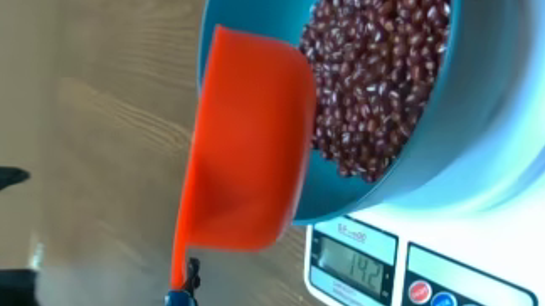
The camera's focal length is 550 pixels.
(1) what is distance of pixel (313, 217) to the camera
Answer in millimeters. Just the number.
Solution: 233
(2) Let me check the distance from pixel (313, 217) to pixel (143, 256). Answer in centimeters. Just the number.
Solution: 40.9
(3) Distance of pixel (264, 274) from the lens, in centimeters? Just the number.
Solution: 42.2
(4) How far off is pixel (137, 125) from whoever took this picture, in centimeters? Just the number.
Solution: 63.7
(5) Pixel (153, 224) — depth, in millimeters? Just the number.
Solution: 583
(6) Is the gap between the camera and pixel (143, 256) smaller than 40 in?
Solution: yes
